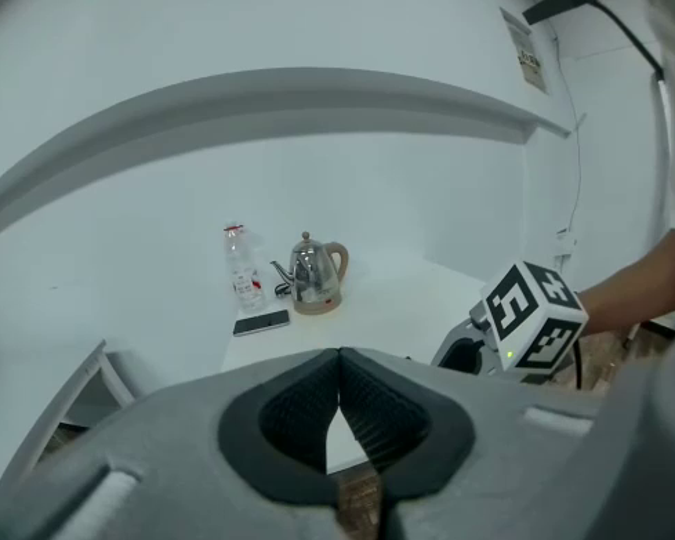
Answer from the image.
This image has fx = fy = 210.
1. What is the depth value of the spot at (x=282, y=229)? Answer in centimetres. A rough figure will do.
~69 centimetres.
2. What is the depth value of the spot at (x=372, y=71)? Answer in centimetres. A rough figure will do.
~45 centimetres.
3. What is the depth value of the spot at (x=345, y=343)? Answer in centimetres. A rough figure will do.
~48 centimetres.
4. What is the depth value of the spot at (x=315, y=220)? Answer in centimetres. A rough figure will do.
~71 centimetres.
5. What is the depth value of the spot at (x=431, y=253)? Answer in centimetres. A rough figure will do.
~88 centimetres.
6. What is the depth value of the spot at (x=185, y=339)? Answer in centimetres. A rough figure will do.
~71 centimetres.
